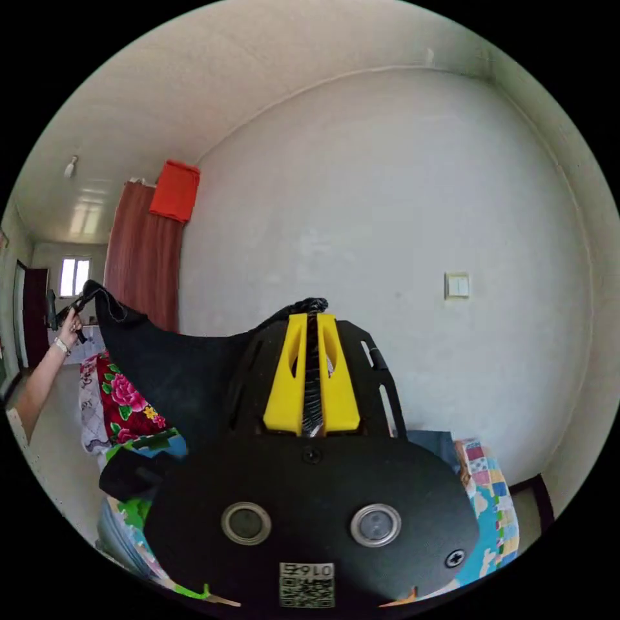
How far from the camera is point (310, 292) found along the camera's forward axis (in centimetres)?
97.6
